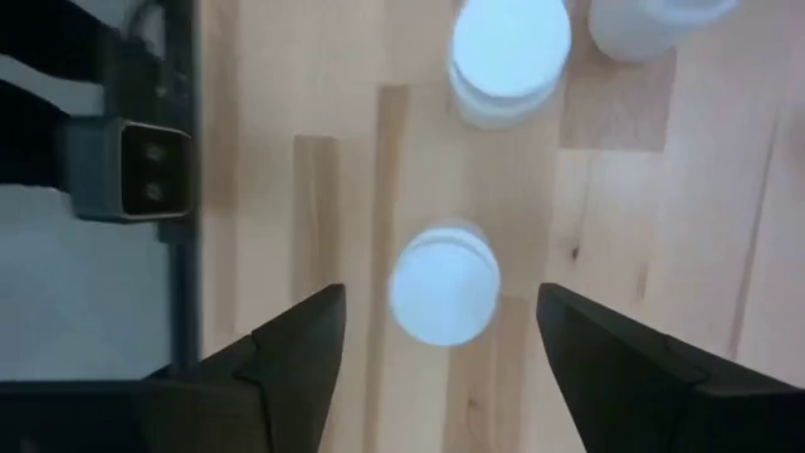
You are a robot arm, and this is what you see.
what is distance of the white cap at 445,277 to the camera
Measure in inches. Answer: 5
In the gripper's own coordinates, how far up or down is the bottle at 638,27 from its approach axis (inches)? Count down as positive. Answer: -3
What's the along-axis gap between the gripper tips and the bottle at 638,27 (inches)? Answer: 3
